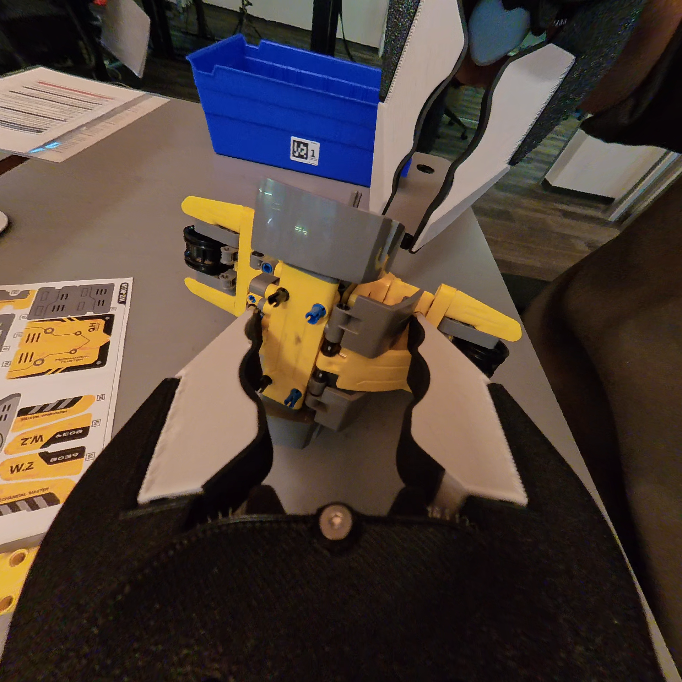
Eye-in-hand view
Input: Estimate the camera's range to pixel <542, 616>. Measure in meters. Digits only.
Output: 0.042
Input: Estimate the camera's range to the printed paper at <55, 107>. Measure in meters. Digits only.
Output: 0.422
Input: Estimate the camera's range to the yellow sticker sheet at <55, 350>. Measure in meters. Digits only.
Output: 0.204
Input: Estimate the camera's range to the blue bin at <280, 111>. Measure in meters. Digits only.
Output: 0.366
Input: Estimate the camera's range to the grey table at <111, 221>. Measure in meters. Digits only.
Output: 0.296
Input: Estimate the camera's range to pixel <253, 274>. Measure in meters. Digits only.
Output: 0.166
